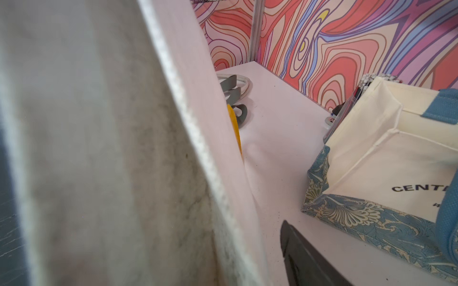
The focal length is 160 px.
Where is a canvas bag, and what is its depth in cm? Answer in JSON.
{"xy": [382, 171], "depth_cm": 21.6}
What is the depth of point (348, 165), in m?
0.245
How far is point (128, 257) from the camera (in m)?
0.076
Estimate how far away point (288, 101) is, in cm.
61.7
